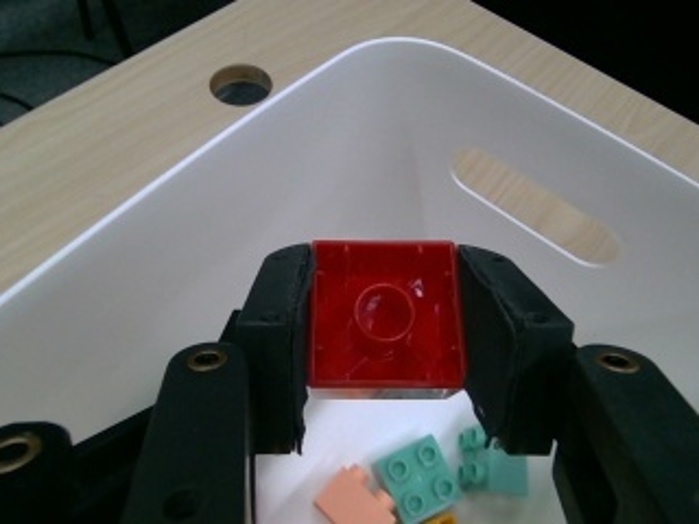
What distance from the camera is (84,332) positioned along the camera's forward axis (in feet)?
0.492

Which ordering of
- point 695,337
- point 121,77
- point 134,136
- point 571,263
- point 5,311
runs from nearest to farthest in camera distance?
point 5,311
point 695,337
point 571,263
point 134,136
point 121,77

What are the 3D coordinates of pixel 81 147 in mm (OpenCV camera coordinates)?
(-188, -81, 330)

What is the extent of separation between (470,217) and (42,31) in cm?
154.7

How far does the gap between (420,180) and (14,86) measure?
4.538 feet

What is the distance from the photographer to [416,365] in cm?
9.3

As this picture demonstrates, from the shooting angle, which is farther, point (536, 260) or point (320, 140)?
point (536, 260)

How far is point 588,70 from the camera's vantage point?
0.433 metres

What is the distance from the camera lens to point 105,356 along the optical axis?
168 millimetres

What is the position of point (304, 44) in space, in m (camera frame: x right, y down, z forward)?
(-0.039, -0.189, 0.411)

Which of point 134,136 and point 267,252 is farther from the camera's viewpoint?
point 134,136

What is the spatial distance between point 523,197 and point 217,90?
0.252 metres

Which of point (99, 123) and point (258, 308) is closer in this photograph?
point (258, 308)

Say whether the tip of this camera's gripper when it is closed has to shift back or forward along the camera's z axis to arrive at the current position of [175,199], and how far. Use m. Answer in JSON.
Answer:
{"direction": "forward", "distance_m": 0.037}

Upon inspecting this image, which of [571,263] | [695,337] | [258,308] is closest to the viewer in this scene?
[258,308]

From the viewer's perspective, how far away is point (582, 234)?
334 mm

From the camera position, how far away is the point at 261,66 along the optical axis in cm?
39.1

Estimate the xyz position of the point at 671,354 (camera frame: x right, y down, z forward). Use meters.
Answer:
(0.133, 0.038, 0.196)

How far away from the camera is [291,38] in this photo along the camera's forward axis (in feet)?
1.357

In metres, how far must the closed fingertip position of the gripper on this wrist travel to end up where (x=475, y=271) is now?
0.028

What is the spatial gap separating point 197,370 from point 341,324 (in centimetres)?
3.5

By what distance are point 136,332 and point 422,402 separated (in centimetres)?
15.5

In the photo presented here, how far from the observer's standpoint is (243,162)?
0.169 meters

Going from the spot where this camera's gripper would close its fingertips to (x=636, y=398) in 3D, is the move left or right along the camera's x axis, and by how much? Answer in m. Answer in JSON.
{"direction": "right", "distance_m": 0.029}

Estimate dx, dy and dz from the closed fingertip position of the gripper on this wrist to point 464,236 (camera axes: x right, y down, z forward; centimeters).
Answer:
(5.3, -2.1, 14.2)

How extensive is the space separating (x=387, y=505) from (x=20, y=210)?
11.12 inches

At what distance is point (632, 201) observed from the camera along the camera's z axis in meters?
0.182
